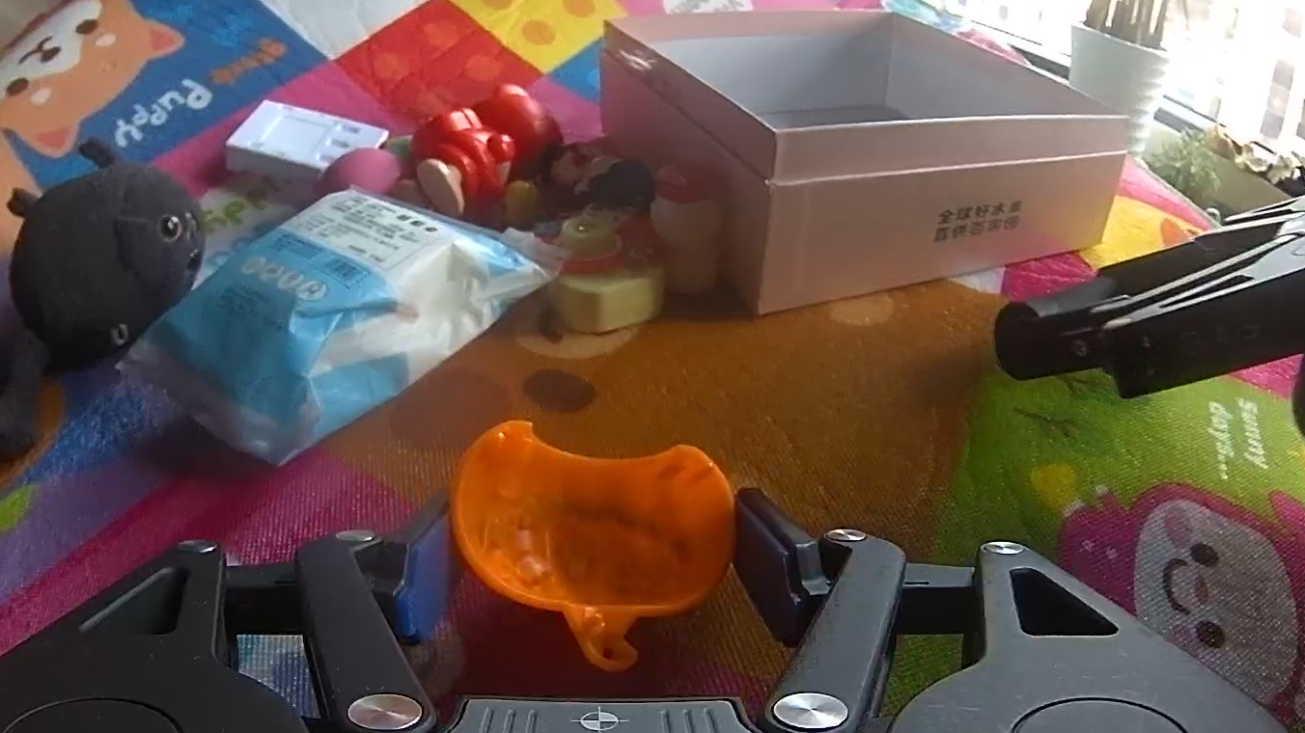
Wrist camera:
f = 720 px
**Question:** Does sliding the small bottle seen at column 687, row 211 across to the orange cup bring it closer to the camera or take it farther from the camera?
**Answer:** closer

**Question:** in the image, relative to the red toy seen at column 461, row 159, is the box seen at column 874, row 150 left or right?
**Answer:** right

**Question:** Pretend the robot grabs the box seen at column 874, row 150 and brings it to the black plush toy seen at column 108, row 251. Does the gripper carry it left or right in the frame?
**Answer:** left

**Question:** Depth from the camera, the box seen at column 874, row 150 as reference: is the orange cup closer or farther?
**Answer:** closer

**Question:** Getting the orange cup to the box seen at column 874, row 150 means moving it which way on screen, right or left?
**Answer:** right

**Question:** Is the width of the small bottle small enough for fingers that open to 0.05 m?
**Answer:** Yep.

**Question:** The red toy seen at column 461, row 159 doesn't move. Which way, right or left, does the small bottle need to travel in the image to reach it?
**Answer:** left

